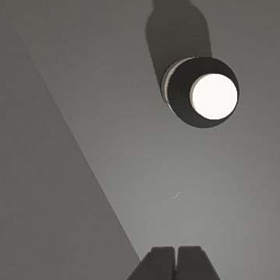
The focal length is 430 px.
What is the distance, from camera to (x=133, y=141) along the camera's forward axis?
414mm

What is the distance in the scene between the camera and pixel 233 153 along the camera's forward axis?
41.9 cm

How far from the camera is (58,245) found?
0.43 meters

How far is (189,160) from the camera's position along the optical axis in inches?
16.49

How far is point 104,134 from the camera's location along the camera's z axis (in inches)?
16.22

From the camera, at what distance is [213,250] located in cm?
43.6

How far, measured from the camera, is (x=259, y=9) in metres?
0.40

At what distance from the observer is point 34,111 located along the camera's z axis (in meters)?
0.41
